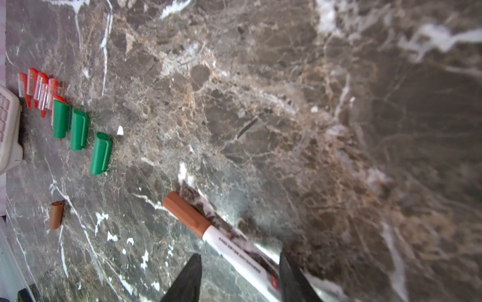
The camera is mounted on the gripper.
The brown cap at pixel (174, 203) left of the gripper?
Yes
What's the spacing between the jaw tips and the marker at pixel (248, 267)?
~1.4 cm
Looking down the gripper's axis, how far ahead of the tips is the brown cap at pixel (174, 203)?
~2.9 cm
